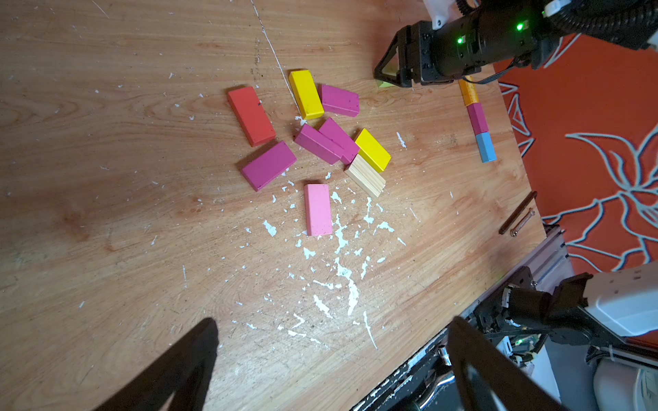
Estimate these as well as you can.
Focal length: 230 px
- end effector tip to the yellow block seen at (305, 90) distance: 10.9 inches
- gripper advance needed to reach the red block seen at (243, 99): 8.7 inches
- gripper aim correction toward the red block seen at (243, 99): 4.0 inches left, 2.5 inches up
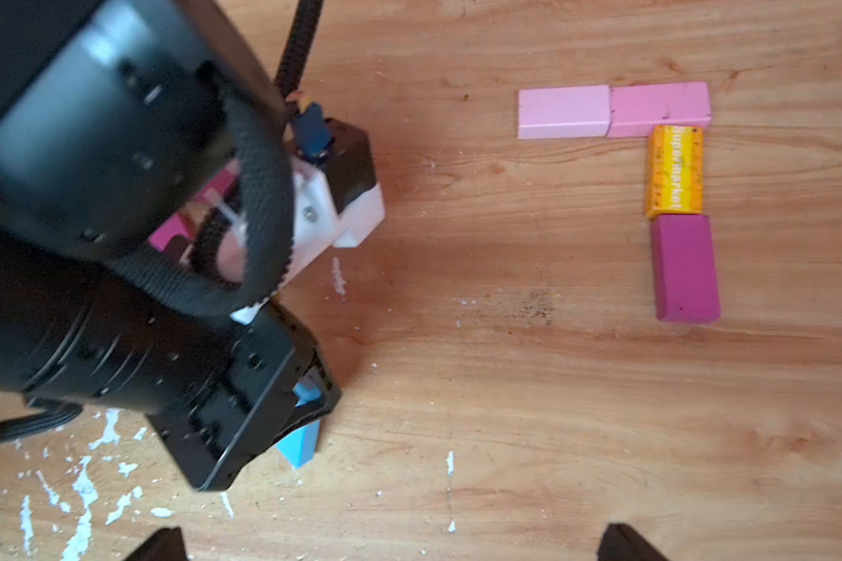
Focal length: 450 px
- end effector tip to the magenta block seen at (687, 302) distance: 9.6 inches
